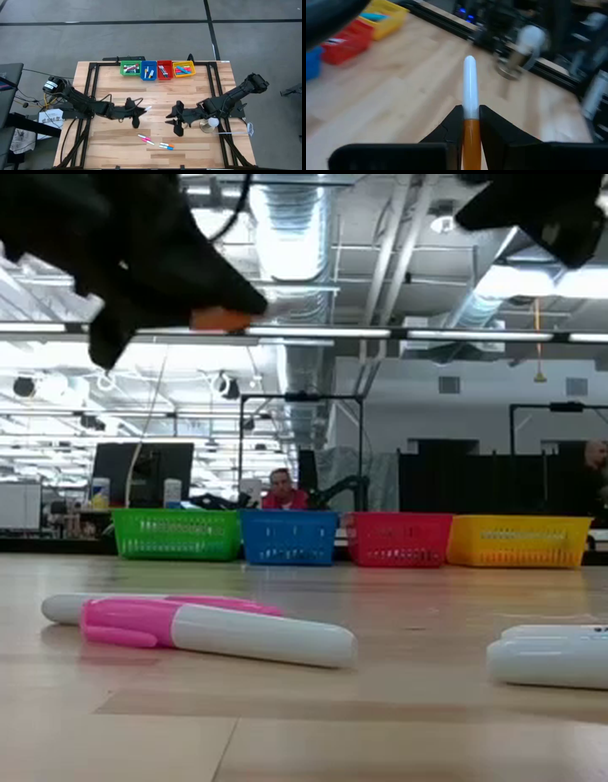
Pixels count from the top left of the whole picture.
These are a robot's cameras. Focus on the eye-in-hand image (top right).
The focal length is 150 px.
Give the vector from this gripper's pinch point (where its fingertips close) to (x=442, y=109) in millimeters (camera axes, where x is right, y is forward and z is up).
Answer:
(-41, 201, -28)

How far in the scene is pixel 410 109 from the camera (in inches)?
11.33

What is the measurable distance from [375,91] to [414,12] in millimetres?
423

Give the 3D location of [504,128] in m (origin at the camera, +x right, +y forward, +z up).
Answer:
(0.022, 0.070, -0.019)

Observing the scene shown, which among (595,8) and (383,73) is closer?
(595,8)

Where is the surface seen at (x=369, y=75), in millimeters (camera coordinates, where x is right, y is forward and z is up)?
(-184, 316, 23)

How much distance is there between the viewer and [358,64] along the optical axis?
329 millimetres

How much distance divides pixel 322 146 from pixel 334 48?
0.556 feet

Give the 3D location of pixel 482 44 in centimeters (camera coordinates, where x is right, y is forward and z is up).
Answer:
(8.8, 55.2, 15.1)

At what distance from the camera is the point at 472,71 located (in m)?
0.116

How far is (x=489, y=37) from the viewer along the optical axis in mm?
546

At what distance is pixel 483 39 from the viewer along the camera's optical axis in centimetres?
55.7

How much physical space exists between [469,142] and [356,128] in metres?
0.221

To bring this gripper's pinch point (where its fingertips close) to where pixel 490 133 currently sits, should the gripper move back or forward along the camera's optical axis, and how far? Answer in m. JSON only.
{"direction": "back", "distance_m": 0.032}

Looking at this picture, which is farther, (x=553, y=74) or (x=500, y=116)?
(x=553, y=74)

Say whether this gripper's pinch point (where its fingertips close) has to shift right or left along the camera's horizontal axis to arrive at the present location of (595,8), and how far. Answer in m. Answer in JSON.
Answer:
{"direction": "right", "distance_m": 0.152}

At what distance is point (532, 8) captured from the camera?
226mm

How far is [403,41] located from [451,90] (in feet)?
0.719

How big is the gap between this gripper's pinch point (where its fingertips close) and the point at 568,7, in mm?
165

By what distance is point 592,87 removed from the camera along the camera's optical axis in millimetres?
471

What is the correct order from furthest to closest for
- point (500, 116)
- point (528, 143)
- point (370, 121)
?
point (370, 121) → point (500, 116) → point (528, 143)

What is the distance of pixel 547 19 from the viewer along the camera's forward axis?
0.195 metres

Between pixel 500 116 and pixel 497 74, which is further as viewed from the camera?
pixel 497 74

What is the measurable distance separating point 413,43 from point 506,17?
0.300 metres

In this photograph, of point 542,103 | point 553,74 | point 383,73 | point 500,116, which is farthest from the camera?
point 553,74

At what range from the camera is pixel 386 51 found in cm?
38.7

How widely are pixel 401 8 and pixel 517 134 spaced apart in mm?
522
